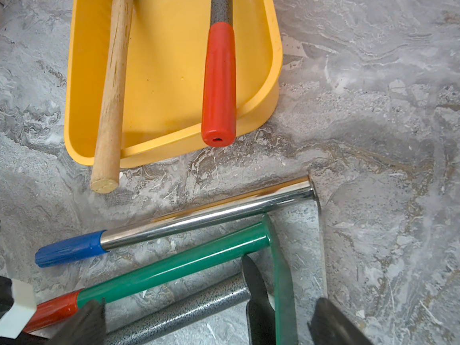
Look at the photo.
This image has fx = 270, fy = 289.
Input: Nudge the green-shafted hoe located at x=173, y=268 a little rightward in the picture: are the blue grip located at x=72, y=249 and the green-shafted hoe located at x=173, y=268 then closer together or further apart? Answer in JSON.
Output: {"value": "further apart"}
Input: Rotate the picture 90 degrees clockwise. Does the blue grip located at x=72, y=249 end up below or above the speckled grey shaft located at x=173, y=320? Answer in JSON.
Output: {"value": "above"}
